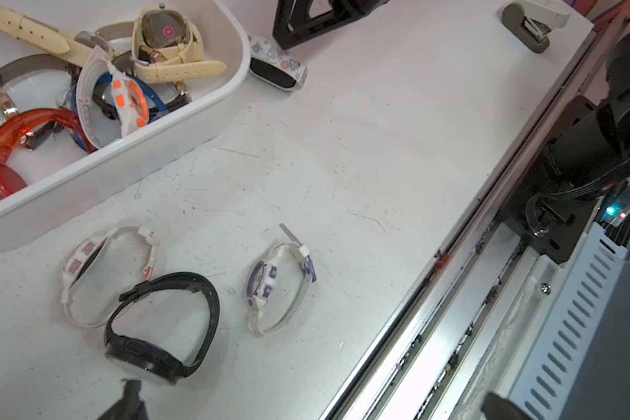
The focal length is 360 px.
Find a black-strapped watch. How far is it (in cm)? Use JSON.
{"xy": [133, 351], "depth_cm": 19.9}
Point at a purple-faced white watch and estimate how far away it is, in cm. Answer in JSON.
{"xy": [263, 272], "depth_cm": 24.6}
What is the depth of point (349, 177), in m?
0.32
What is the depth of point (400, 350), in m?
0.27
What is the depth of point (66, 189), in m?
0.22
